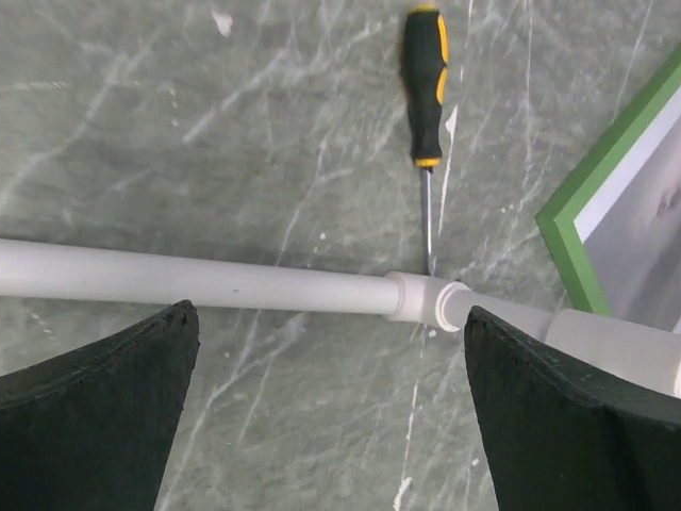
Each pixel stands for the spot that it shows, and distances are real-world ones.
straight-line distance the spot at pixel 149,95 to the spot at pixel 555,231 ... 0.341 metres.
larger camera distance the spot at pixel 83,213 or the spot at pixel 72,431 ... The spot at pixel 83,213.
real distance the spot at pixel 99,127 to the spot at pixel 83,213 ... 0.044 metres.
